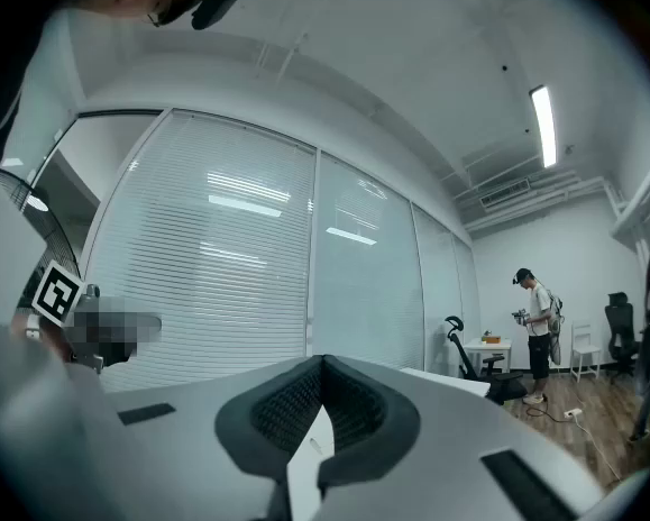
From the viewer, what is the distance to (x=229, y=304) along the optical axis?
0.66 metres

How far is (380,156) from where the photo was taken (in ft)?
4.97

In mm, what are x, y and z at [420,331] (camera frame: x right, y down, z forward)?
(795, 590, 1226)

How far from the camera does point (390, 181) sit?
146.9cm

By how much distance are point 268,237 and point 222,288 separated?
32.0 cm

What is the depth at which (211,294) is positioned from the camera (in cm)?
63.1

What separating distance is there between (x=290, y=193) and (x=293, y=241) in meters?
0.29

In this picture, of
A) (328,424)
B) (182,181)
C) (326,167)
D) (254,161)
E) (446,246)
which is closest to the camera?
(328,424)

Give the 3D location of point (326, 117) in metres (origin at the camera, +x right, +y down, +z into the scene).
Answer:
(0.001, -1.280, 1.272)

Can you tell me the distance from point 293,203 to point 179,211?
57.7 cm

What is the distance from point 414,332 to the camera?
118.8 centimetres

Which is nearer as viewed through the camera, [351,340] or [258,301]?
[258,301]

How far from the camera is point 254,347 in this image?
2.172 ft

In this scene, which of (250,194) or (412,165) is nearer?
(250,194)

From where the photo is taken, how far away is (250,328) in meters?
0.68

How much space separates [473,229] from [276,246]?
3326 mm

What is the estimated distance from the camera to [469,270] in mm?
2238

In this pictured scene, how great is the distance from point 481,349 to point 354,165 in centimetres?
240.9

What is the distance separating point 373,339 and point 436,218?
1.70 m

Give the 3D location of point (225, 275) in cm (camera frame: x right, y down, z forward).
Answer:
(-43.4, 6.2, 67.8)

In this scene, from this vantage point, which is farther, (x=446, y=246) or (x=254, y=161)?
(x=446, y=246)

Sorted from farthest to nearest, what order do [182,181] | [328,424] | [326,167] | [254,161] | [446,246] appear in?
[446,246]
[326,167]
[254,161]
[182,181]
[328,424]

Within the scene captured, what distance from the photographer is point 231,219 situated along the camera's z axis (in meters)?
0.74
